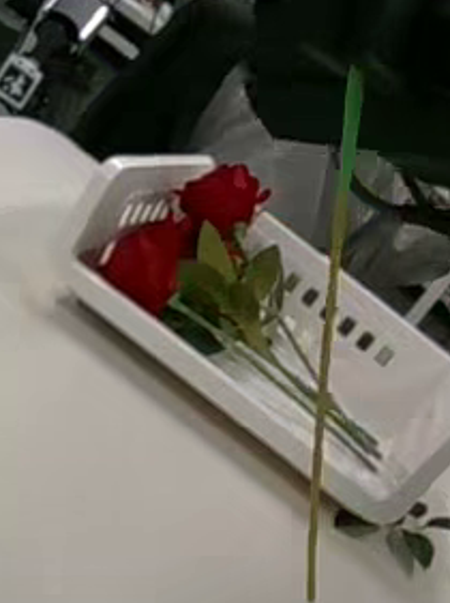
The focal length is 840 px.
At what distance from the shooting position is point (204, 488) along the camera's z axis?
60.1cm

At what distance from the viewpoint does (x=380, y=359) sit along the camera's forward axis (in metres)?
0.896

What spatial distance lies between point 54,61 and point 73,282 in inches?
59.37

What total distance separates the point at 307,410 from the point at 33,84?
1.431m

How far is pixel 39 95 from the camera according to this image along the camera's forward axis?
2.064m

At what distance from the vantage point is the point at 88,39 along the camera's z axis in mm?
2087

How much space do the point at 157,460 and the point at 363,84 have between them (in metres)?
0.383

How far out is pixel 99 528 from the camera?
0.493 meters

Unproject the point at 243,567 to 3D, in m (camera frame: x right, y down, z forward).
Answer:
(0.012, 0.178, 0.544)

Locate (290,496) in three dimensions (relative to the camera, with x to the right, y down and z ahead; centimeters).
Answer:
(5.3, 15.9, 66.8)

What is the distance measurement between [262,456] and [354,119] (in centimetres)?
46.9

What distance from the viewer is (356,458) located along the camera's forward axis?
783mm

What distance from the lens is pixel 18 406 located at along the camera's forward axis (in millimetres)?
553

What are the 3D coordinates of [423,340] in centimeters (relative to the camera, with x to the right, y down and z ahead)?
(20.9, 4.2, 88.4)

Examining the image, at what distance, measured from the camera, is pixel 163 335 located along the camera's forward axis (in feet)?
2.230

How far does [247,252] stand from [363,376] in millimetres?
182

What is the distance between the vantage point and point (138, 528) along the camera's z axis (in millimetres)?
516

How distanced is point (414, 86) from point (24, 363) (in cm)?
40.2
